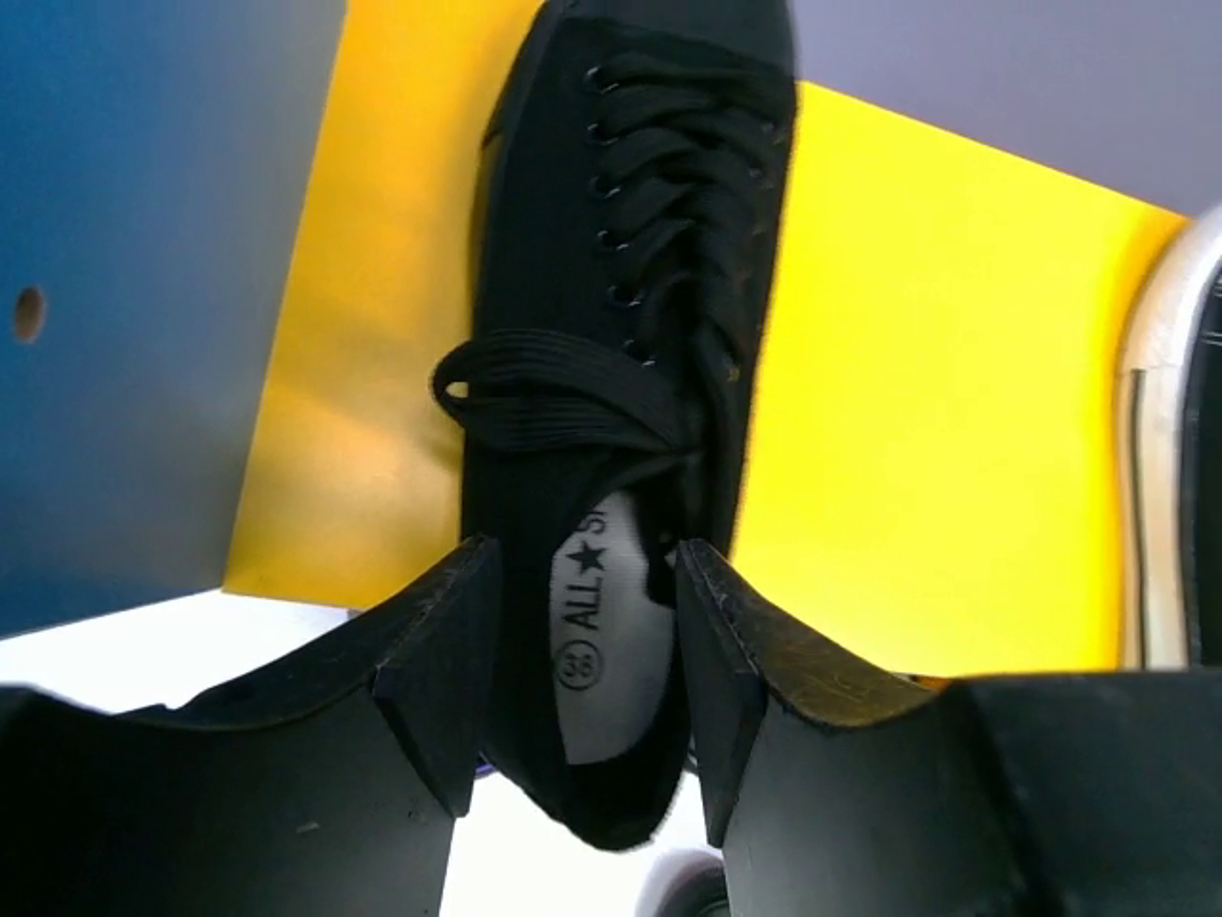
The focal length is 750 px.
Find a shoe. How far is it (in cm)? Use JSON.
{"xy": [638, 142], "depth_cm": 18.1}
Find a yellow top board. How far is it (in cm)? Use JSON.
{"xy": [930, 511], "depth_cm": 25.8}
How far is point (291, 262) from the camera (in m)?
0.20
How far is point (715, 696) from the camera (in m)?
0.11
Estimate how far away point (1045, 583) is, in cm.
26.8
